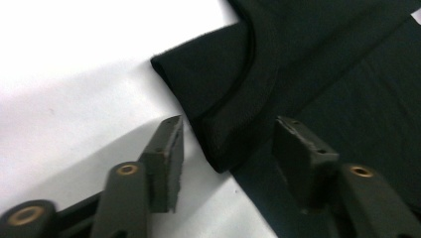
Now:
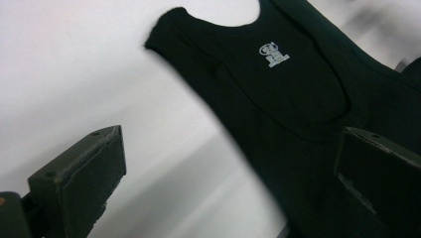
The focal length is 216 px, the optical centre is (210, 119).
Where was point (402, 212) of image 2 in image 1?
on the gripper
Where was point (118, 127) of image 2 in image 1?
on the gripper
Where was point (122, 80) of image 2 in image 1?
out of view
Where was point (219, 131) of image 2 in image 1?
out of view
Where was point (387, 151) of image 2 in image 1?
on the gripper
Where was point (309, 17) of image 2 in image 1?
out of view
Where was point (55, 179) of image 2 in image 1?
on the gripper
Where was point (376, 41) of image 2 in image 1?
out of view
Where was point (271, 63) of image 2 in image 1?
out of view
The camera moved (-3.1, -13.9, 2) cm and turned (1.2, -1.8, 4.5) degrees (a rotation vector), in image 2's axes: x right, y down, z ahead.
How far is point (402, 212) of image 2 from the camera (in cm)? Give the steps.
In image 1: it moves with the camera, so can't triangulate
Estimated depth ≈ 6.3 cm
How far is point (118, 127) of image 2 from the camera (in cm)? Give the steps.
In image 1: it moves with the camera, so can't triangulate
Estimated depth ≈ 8.9 cm
